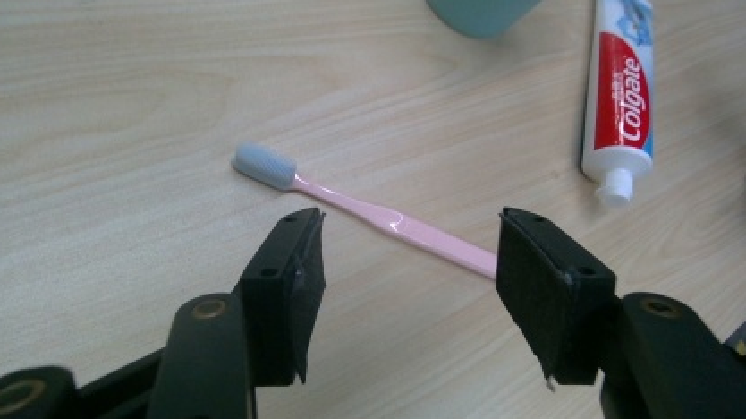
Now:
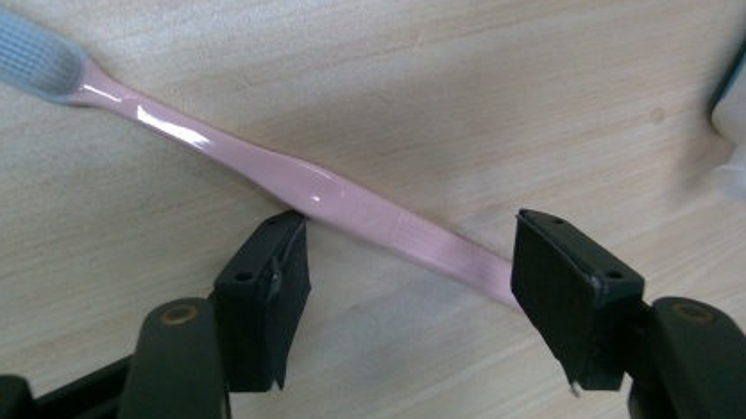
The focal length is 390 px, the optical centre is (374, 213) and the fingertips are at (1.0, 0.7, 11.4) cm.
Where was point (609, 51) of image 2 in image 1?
[515, 147]
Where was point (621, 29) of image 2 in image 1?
[517, 137]
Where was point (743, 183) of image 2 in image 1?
[609, 193]
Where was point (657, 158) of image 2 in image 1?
[565, 196]
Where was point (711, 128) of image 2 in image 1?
[587, 178]
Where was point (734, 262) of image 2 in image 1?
[648, 257]
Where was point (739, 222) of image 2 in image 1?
[634, 232]
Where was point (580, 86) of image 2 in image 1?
[508, 164]
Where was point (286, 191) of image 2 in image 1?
[378, 221]
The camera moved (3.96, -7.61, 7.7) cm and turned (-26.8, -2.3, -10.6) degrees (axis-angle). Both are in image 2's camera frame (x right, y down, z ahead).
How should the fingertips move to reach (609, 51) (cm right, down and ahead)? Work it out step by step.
In image 1: (515, 147)
Lens distortion: small
With the camera's turn undone = (515, 147) rotated by (26.8, 2.3, 10.6) degrees = (596, -38)
Disparity in y = -38 - 51 = -89 px
Pixels from centre = -38 - 213 = -251 px
Depth = (focal length · move down - pixels from centre · move ahead) / disparity = (390 · (-7.61) - (-251) · 7.7) / (-89) = (-2967.9 - (-1932.7)) / (-89) = -1035.2 / (-89) = 11.6 cm
Right of the camera = (x - centre x) · depth / focal length = (609 - 374) · 11.6 / 390 = 7.0 cm
Down from the camera = (y - centre y) · depth / focal length = (51 - 213) · 11.6 / 390 = -4.8 cm
From the fingertips = (right, down, depth) - fingertips = (7.0, -4.8, 11.6) - (1.0, 0.7, 11.4) = (6.0, -5.5, 0.2) cm
Between the fingers? no
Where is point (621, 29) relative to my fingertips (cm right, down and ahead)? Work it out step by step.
In image 1: (517, 137)
Lens distortion: small
With the camera's turn undone = (517, 137) rotated by (26.8, 2.3, 10.6) degrees = (603, -52)
Disparity in y = -52 - 29 = -81 px
Pixels from centre = -52 - 213 = -265 px
Depth = (focal length · move down - pixels from centre · move ahead) / disparity = (390 · (-7.61) - (-265) · 7.7) / (-81) = (-2967.9 - (-2040.5)) / (-81) = -927.4 / (-81) = 11.4 cm
Right of the camera = (x - centre x) · depth / focal length = (621 - 374) · 11.4 / 390 = 7.2 cm
Down from the camera = (y - centre y) · depth / focal length = (29 - 213) · 11.4 / 390 = -5.4 cm
From the fingertips = (right, down, depth) - fingertips = (7.2, -5.4, 11.4) - (1.0, 0.7, 11.4) = (6.2, -6.1, 0.0) cm
Between the fingers? no
